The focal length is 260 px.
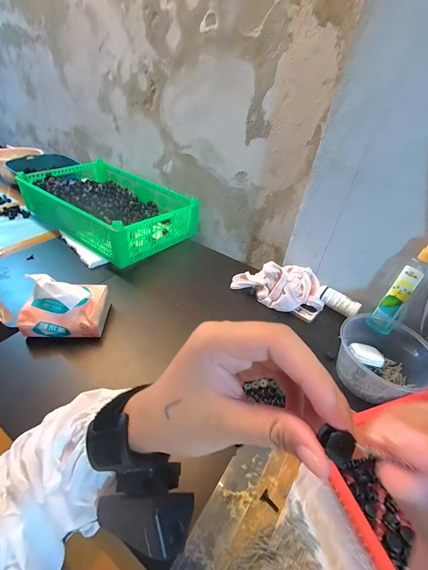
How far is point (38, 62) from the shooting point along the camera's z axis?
0.962 metres

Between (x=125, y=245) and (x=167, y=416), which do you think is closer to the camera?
(x=167, y=416)

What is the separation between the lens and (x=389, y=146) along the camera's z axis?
0.432m

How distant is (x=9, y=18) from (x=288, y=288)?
133.7 cm

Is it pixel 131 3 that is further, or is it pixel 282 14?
pixel 131 3

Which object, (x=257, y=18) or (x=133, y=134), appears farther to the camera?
(x=133, y=134)

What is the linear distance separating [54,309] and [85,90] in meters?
0.844

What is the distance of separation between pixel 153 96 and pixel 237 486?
92.5 cm

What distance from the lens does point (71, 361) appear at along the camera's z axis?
490 mm

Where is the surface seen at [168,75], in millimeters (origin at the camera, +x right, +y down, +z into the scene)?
(-121, -556, 689)

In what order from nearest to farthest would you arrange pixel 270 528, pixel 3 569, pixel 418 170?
pixel 3 569 → pixel 270 528 → pixel 418 170

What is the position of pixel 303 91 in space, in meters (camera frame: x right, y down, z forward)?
(0.186, -0.402, 0.539)

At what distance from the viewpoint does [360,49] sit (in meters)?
0.392

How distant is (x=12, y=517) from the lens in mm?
217

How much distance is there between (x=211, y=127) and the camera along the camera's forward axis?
2.291ft

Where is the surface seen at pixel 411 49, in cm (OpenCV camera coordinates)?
(27.7, -33.0, 36.4)

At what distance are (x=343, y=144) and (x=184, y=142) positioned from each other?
0.467m

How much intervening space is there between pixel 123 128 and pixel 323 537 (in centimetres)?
108.8

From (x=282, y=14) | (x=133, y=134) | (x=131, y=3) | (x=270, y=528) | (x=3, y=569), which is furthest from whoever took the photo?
(x=133, y=134)

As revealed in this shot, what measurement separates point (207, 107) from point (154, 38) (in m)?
0.217

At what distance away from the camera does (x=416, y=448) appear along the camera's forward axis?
84 mm

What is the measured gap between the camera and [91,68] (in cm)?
82.8

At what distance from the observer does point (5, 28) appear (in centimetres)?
94.2
